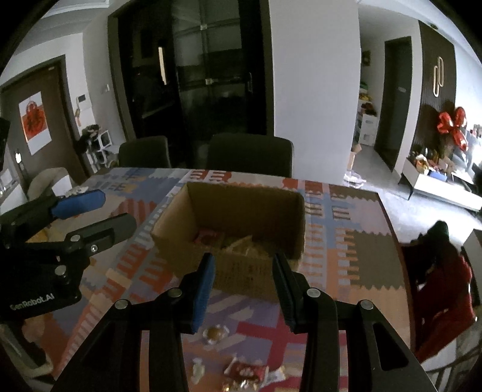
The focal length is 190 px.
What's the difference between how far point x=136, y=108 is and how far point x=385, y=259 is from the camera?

1.212 m

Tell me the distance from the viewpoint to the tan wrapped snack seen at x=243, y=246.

0.387 m

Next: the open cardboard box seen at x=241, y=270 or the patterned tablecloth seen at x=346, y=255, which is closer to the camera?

The open cardboard box

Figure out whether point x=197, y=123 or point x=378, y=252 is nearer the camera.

Point x=378, y=252

